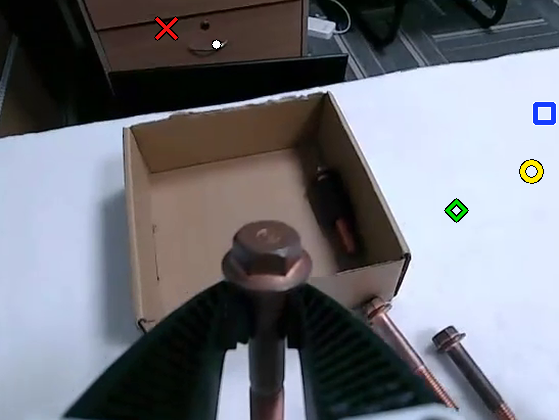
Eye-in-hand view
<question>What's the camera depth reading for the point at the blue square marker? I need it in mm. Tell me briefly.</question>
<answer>I'd estimate 404mm.</answer>
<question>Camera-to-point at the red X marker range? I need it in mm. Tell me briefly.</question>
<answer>I'd estimate 1104mm.</answer>
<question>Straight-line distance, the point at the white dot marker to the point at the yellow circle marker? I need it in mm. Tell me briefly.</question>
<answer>Somewhere around 962mm.</answer>
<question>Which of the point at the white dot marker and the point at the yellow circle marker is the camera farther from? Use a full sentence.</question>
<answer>That would be the point at the white dot marker.</answer>
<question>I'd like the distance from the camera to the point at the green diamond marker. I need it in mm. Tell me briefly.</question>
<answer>Around 343mm.</answer>
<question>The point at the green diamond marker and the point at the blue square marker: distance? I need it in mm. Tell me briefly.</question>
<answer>Roughly 145mm in a straight line.</answer>
